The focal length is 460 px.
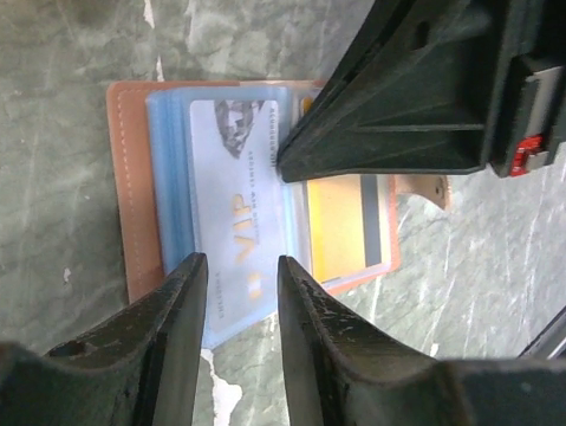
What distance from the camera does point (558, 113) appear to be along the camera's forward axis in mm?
157

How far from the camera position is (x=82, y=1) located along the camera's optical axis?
14.4cm

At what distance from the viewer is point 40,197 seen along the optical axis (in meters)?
0.142

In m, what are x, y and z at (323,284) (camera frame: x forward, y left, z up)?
(0.224, -0.019, -0.034)

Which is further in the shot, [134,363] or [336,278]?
[336,278]

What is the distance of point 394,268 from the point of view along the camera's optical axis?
0.866ft

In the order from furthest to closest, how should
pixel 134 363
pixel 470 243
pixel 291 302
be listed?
pixel 470 243
pixel 291 302
pixel 134 363

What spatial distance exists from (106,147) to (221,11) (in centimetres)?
7.3

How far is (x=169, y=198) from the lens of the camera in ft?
0.540

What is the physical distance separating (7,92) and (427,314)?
275 mm

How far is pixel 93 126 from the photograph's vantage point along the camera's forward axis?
0.498ft

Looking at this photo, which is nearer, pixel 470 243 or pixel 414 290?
pixel 414 290

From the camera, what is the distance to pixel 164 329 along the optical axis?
86 millimetres

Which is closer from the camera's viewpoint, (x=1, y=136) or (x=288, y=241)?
(x=1, y=136)

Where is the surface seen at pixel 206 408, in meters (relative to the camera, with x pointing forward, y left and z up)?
(0.199, 0.033, -0.085)

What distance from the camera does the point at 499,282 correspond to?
1.275 ft

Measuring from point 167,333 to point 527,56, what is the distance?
13.5 centimetres

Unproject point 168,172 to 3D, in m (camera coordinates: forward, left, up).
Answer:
(0.162, 0.041, 0.015)

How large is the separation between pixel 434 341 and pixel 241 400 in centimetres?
16.8

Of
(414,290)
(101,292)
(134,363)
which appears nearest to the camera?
(134,363)

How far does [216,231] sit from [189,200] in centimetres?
1.8

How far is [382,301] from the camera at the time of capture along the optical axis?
27.8 cm

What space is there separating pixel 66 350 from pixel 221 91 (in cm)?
12.4
